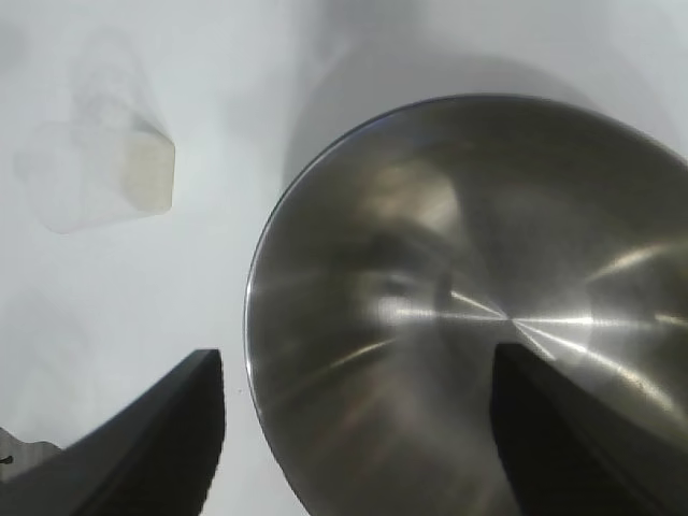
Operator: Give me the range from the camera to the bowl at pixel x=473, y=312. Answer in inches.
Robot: 11.4 inches
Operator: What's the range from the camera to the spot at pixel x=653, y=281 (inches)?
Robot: 9.9 inches
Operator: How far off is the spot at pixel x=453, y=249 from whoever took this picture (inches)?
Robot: 11.4 inches
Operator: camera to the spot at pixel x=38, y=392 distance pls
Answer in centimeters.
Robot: 41.0 centimeters
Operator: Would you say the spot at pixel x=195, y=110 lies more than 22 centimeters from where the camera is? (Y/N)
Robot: Y
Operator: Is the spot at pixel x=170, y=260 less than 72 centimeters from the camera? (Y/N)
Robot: Y
